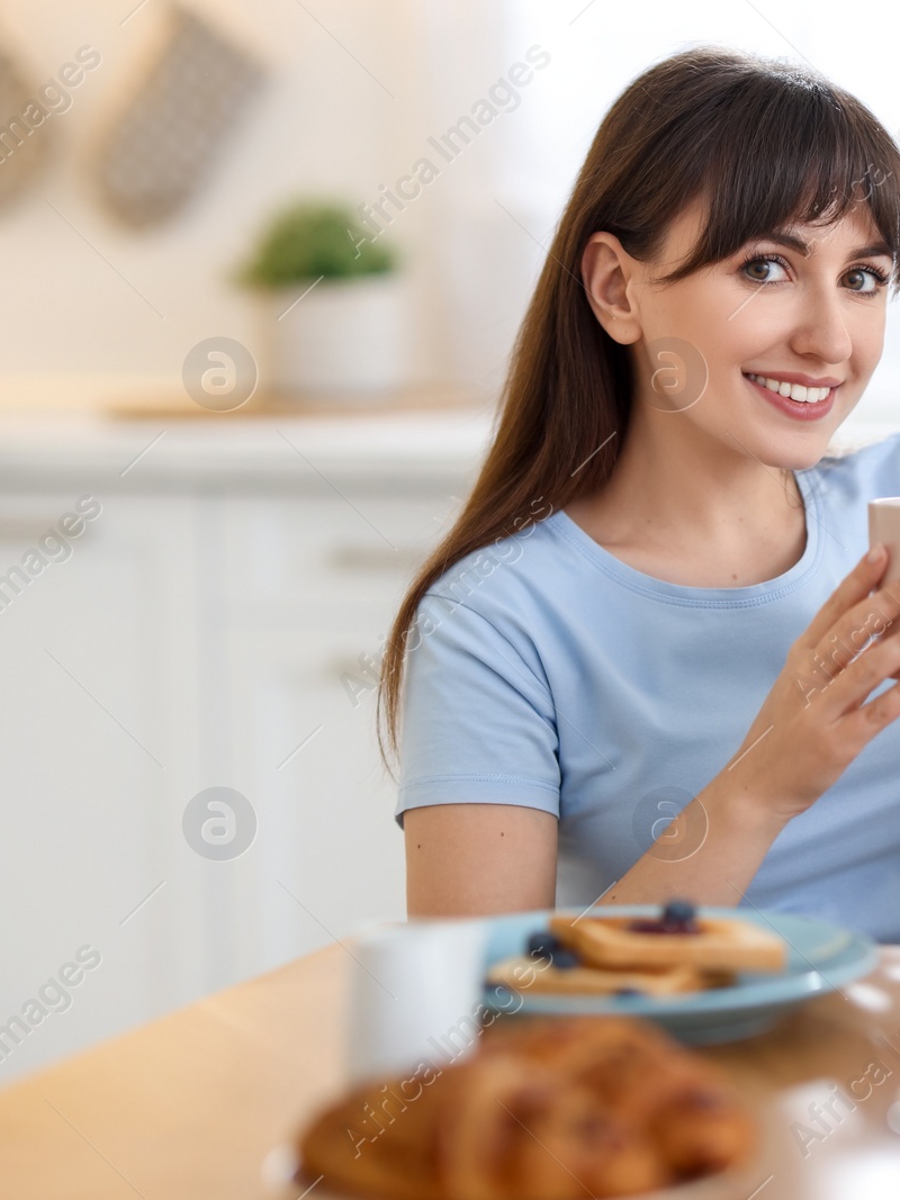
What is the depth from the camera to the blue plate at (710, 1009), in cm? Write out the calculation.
Opposite edges: (483, 965), (874, 965)
True size parallel to the image plane ≈ 17.0 cm
Size in pixels = 874 - 483 = 391 px
Focal length ≈ 4570 px
Distance from the camera = focal length · true size / size in pixels = 4570 · 17.0 / 391 = 198.7 cm
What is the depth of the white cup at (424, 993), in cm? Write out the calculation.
Opposite edges: (408, 922), (408, 1072)
True size parallel to the image plane ≈ 6.2 cm
Size in pixels = 1072 - 922 = 150 px
Distance from the camera = focal length · true size / size in pixels = 4570 · 6.2 / 150 = 188.9 cm
